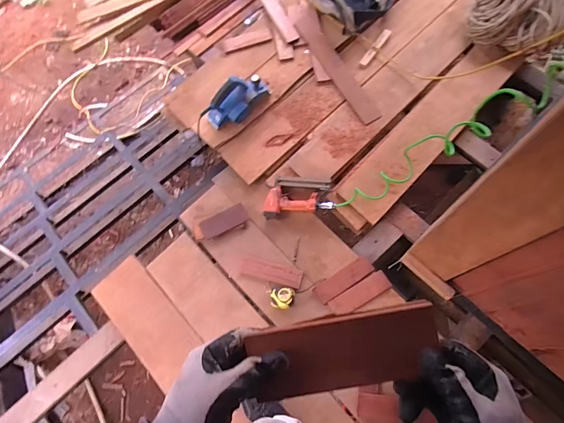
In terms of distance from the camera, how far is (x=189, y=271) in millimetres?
1302

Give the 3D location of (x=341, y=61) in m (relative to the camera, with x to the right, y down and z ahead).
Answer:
(0.252, -0.635, 1.538)

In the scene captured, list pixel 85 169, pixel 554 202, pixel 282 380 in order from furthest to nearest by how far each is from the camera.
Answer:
pixel 85 169, pixel 554 202, pixel 282 380

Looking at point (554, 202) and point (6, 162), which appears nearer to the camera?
point (554, 202)

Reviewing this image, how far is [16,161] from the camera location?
224.3cm

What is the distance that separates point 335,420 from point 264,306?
41.3 cm

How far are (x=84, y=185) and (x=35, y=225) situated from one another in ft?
1.06

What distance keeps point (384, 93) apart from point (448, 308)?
2.803ft

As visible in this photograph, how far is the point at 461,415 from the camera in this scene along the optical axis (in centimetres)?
30.9

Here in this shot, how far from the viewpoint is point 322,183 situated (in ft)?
4.41

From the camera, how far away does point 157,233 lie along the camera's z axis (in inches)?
64.09

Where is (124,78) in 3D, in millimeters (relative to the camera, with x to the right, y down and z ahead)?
(-1076, -913, 2492)

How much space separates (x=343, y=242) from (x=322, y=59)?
2.620 ft

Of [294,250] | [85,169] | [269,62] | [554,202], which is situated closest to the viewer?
[554,202]

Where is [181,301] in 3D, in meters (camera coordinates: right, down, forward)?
(-0.348, 0.311, 1.260)

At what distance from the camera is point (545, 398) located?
115.6cm

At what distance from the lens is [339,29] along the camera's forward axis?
155.5 centimetres

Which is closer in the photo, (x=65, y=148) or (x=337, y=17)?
(x=337, y=17)

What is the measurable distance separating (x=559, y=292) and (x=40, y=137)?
2689mm

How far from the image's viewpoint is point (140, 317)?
128.2 centimetres

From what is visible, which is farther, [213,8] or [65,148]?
[65,148]

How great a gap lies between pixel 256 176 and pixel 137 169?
1.02m

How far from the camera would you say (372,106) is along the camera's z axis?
1.45 meters
